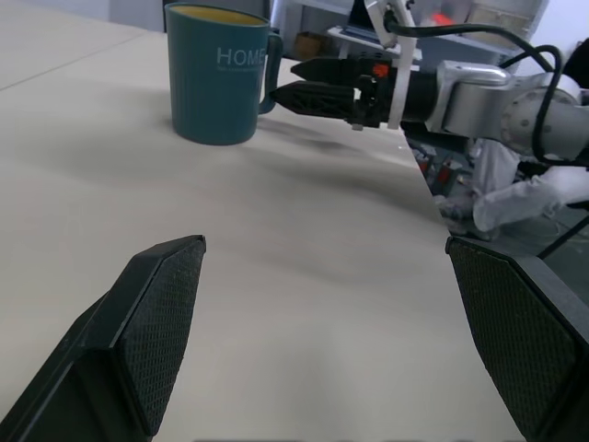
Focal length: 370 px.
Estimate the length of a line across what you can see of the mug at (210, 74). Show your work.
Actual size: about 9.3 cm
Edge pixels: (169, 74), (278, 74)
Size in the image = 278 - 169 = 109 px
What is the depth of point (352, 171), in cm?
31.9
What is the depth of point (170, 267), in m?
0.08
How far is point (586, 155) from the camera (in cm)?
26.4
